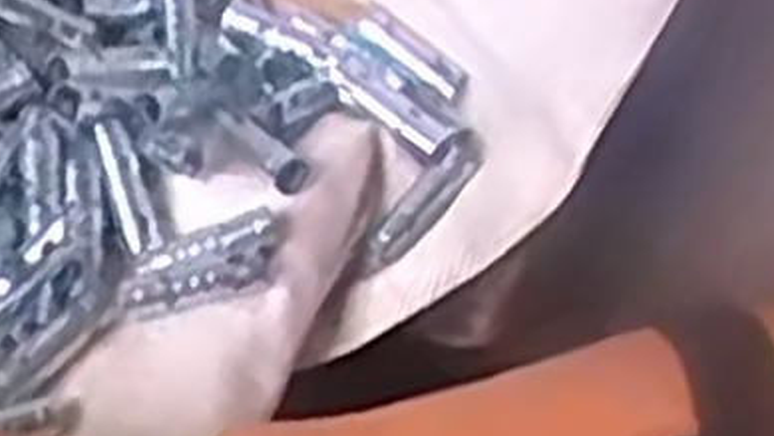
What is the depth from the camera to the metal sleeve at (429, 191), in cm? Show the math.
Edge pixels: (475, 135), (370, 270)
Physical size across the line of sight ≈ 4.9 cm
Apparent size = √((475 - 370)² + (270 - 135)²) = 171 px
Focal length ≈ 1560 px
Distance from the camera = focal length · physical size / apparent size = 1560 · 4.9 / 171 = 44.7 cm
